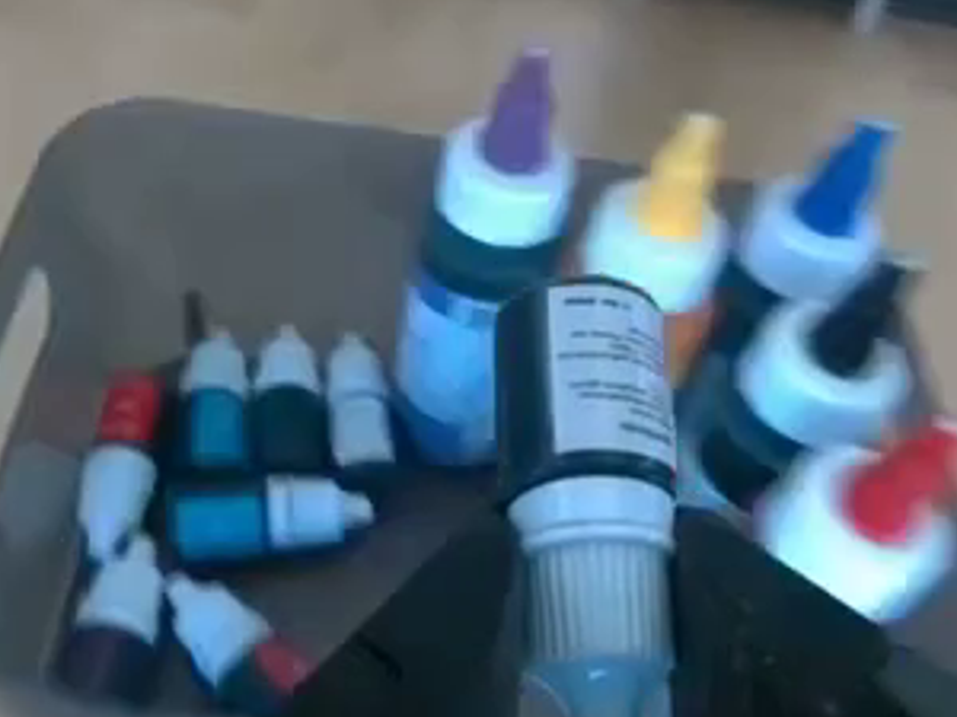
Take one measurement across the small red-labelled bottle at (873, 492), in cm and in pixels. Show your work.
True size: about 2.8 cm
Opposite edges: (814, 453), (955, 546)
Size in the image = sqrt((955 - 814)^2 + (546 - 453)^2) = 169 px
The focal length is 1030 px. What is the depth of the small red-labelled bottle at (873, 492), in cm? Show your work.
Distance = focal length * true size / size in the image = 1030 * 2.8 / 169 = 17.1 cm
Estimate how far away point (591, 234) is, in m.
0.215
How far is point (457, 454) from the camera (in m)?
0.269
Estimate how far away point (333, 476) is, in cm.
25.4
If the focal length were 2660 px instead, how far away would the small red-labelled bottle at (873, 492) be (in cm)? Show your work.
Distance = focal length * true size / size in the image = 2660 * 2.8 / 169 = 44.1 cm
